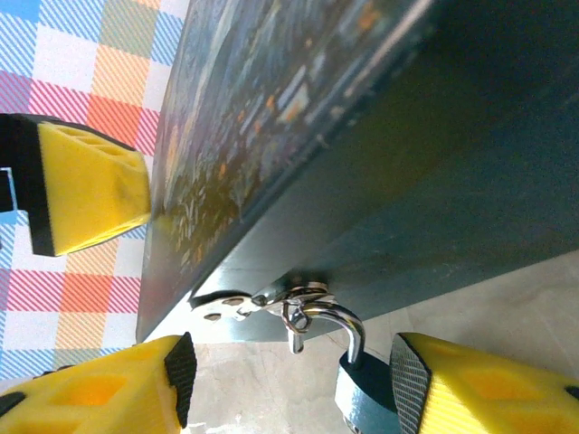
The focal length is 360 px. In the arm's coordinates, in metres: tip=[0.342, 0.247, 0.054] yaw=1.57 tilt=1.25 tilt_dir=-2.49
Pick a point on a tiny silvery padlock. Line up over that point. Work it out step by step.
Tiny silvery padlock: at (365, 397)
Spot straight below the gripper: (352, 353)
Offset right in the image ≈ 0.002 m
Offset up in the image ≈ -0.012 m
Image right, in the arm's axes = (cos(yaw), sin(yaw)) = (cos(1.57), sin(1.57)) = (0.001, 1.000)
Image up, in the arm's axes = (-sin(yaw), cos(yaw)) = (-1.000, 0.001)
Move = offset right × image right + offset up × image up = 0.002 × (0.001, 1.000) + (-0.012) × (-1.000, 0.001) = (0.012, 0.002) m
Target = tip + move = (0.342, 0.247) + (0.012, 0.002) = (0.354, 0.249) m
Distance to move = √(0.012² + 0.002²) = 0.012 m
Lined up before the move (within 0.02 m)? 0.012 < 0.02, so yes
